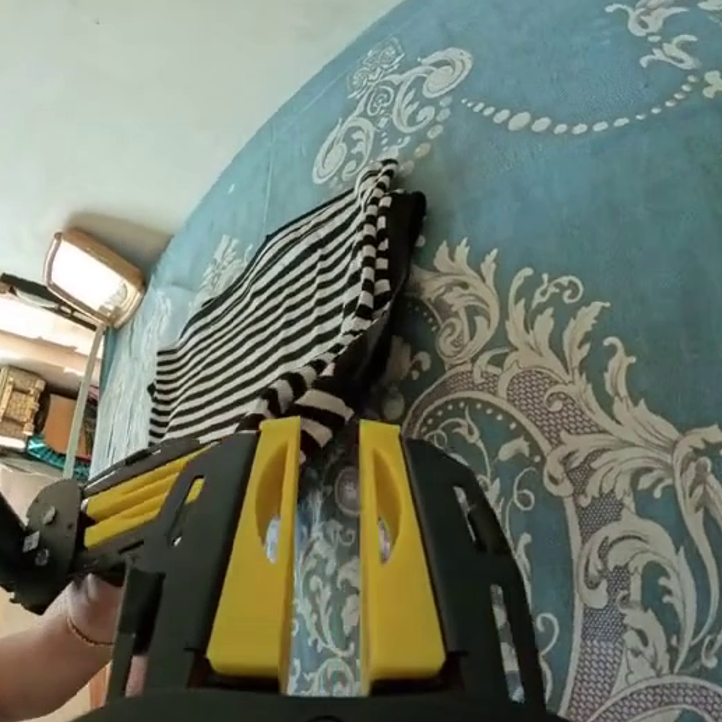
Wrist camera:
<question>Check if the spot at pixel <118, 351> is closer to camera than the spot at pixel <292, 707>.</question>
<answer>No</answer>
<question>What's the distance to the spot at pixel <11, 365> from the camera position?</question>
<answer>248.9 centimeters or so.</answer>
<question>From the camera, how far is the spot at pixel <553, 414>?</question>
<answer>The spot at pixel <553, 414> sits about 23.3 centimeters away.</answer>
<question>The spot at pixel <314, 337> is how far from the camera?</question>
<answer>43.8 centimeters or so.</answer>
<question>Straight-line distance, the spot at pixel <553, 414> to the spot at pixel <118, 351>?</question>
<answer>182.7 centimeters</answer>
